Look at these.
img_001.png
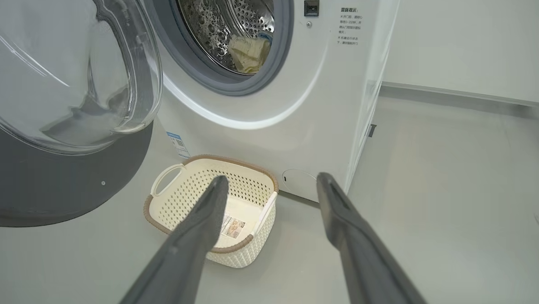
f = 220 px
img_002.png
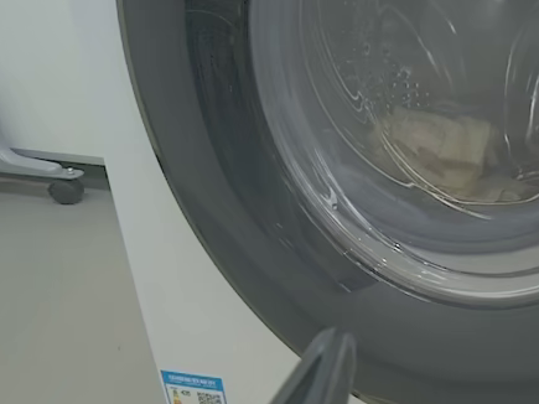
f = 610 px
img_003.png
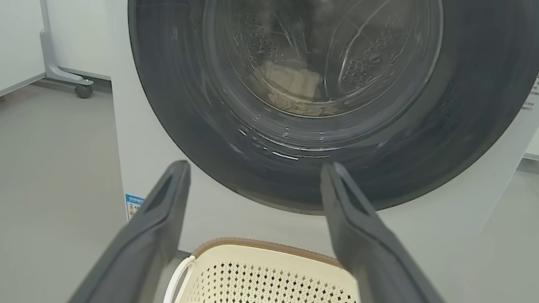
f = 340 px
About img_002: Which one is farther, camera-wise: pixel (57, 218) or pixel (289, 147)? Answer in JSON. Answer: {"answer": "pixel (57, 218)"}
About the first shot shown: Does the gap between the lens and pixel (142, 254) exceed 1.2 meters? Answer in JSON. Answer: {"answer": false}
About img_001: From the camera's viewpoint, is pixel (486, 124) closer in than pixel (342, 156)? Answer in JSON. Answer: {"answer": false}
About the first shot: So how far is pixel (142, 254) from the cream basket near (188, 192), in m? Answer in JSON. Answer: {"answer_m": 0.185}
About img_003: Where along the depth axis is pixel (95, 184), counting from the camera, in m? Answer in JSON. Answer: {"answer_m": 0.872}
